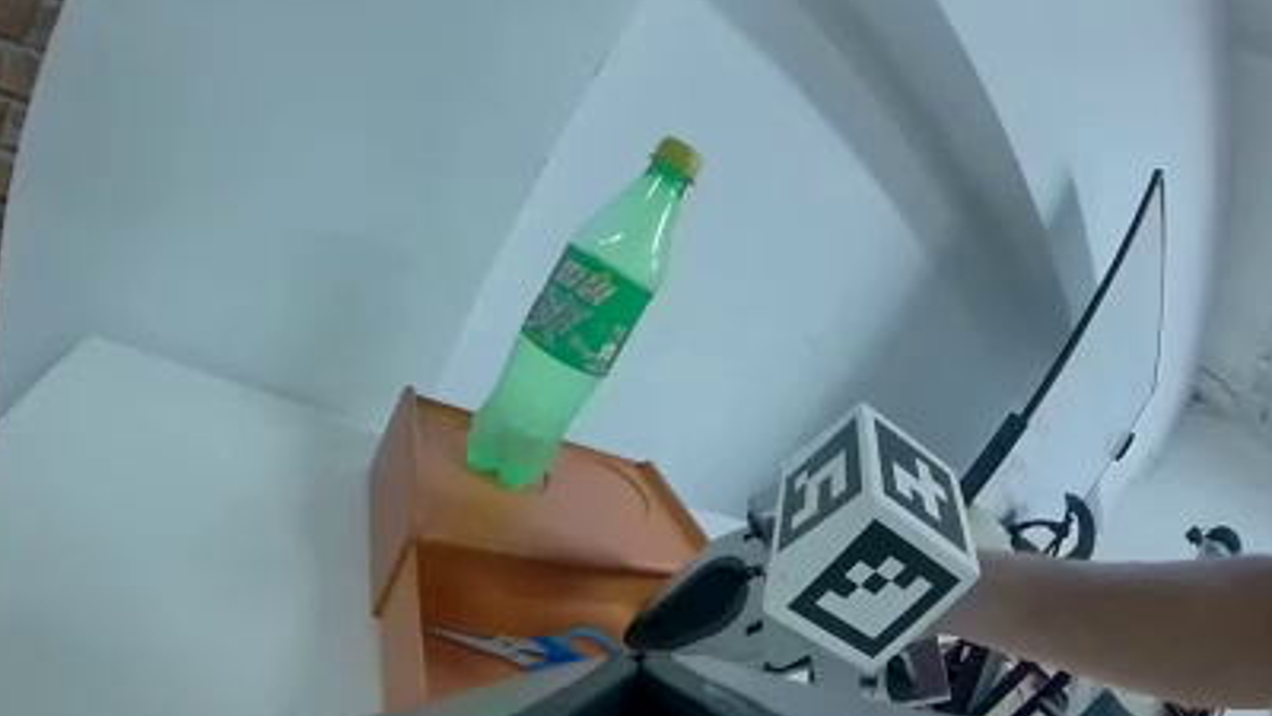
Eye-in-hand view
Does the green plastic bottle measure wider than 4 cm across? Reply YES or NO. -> YES
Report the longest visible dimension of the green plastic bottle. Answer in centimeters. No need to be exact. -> 23 cm
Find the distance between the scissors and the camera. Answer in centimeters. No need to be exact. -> 28 cm
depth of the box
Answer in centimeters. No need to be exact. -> 26 cm
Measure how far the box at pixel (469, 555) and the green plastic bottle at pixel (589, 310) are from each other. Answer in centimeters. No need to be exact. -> 15 cm
